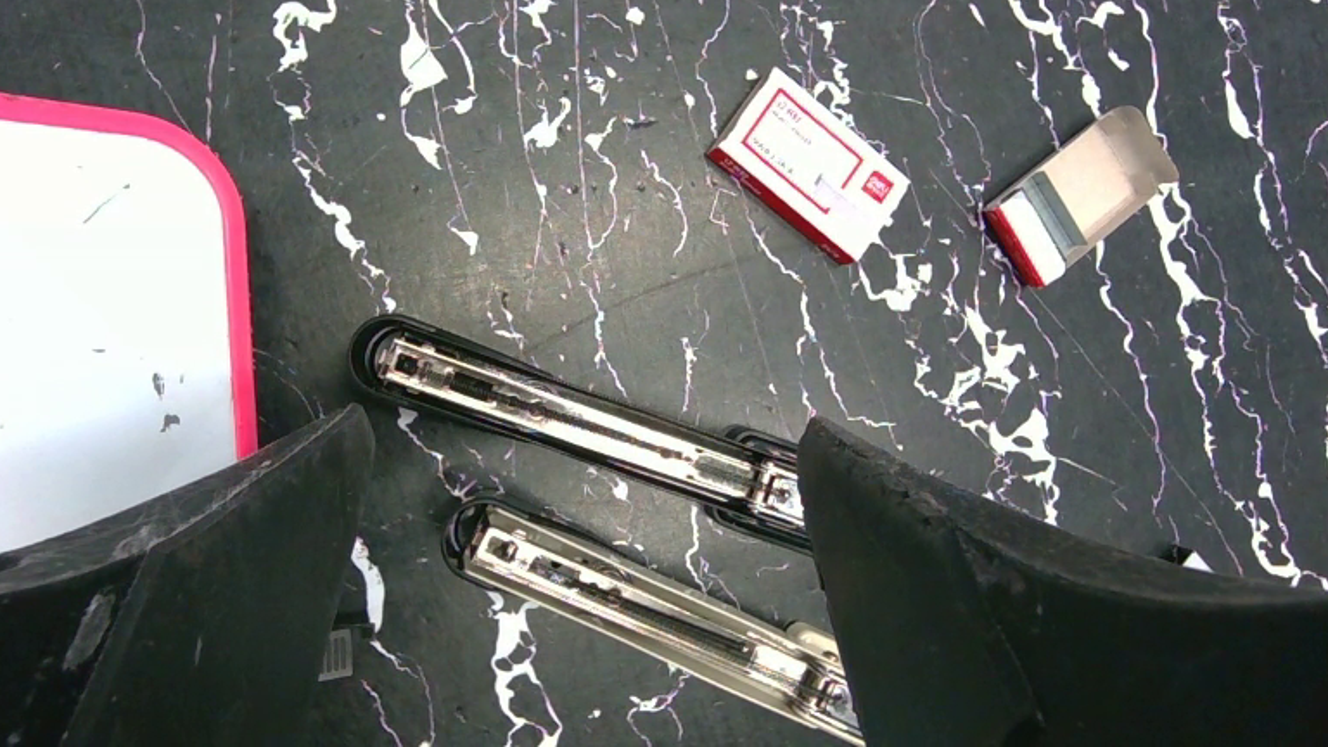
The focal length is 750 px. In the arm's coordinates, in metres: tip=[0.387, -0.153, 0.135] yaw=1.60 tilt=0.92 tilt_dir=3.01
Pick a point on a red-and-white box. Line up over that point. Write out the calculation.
Red-and-white box: pixel (789, 151)
Going straight down, the gripper lands at: (522, 401)
Offset right in the image: about 0.099 m
Offset up in the image: about 0.089 m
Image right, in the arm's axes = (cos(yaw), sin(yaw)) = (cos(1.60), sin(1.60)) = (-0.029, 1.000)
Image up, in the arm's axes = (-sin(yaw), cos(yaw)) = (-1.000, -0.029)
Move = offset right * image right + offset up * image up = 0.099 * (-0.029, 1.000) + 0.089 * (-1.000, -0.029) = (-0.092, 0.096) m
New position = tip + move = (0.387, -0.153) + (-0.092, 0.096) = (0.295, -0.057) m
Length of the move = sqrt((-0.092)^2 + 0.096^2) = 0.133 m
Lined up to begin with (within 0.02 m)? 0.133 >= 0.02, so no
